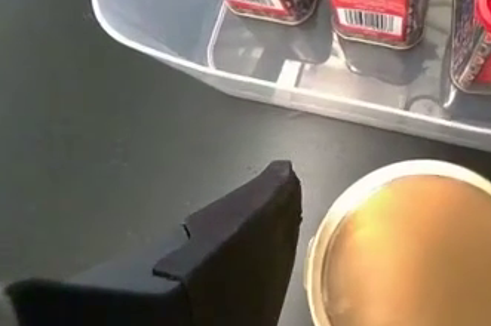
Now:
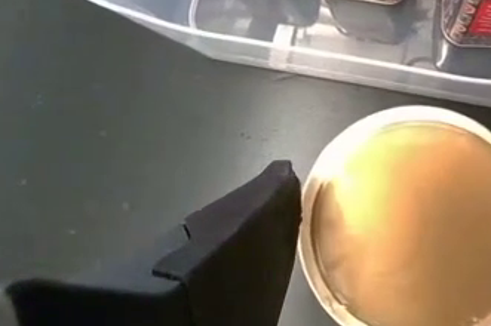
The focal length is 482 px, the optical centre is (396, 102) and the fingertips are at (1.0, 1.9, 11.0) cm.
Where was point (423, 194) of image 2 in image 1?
[429, 248]
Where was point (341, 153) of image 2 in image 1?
[352, 203]
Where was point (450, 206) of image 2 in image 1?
[454, 257]
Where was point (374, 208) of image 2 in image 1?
[381, 258]
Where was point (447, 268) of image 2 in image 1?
[450, 323]
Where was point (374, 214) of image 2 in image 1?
[380, 264]
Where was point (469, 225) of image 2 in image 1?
[473, 276]
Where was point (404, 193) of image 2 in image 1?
[410, 245]
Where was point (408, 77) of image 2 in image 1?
[413, 122]
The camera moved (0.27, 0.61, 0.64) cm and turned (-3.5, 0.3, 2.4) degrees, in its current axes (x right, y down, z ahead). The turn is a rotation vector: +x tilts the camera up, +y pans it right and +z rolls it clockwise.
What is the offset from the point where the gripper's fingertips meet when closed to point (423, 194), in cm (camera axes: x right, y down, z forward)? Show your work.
In image 1: (429, 248)
Lens distortion: small
Corrected for the turn = (429, 248) rotated by (3.5, -0.3, -2.4) degrees = (431, 215)
Shift in y = 215 − 194 = 21 px
Pixels from centre = 215 − 102 = 113 px
Depth = (focal length × move down − pixels from centre × move ahead) / shift = (482 × 0.61 − 113 × 0.64) / 21 = (294.02 − 72.32) / 21 = 221.7 / 21 = 10.6 cm
Right of the camera = (x − centre x) × depth / focal length = (423 − 396) × 10.6 / 482 = 0.6 cm
Down from the camera = (y − centre y) × depth / focal length = (194 − 102) × 10.6 / 482 = 2.0 cm
Offset = (right, down, depth) − fingertips = (0.6, 2.0, 10.6) − (1.0, 1.9, 11.0) = (-0.4, 0.1, -0.4) cm
Would closing now pinch that exact spot? yes
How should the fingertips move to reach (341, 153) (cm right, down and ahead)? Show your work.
In image 1: (352, 203)
Lens distortion: small
Corrected for the turn = (352, 203) rotated by (3.5, -0.3, -2.4) degrees = (354, 174)
Shift in y = 174 − 153 = 21 px
Pixels from centre = 174 − 102 = 72 px
Depth = (focal length × move down − pixels from centre × move ahead) / shift = (482 × 0.61 − 72 × 0.64) / 21 = (294.02 − 46.08) / 21 = 247.94 / 21 = 11.8 cm
Right of the camera = (x − centre x) × depth / focal length = (341 − 396) × 11.8 / 482 = -1.3 cm
Down from the camera = (y − centre y) × depth / focal length = (153 − 102) × 11.8 / 482 = 1.2 cm
Offset = (right, down, depth) − fingertips = (-1.3, 1.2, 11.8) − (1.0, 1.9, 11.0) = (-2.3, -0.7, 0.8) cm
Would closing now pinch that exact spot? maybe
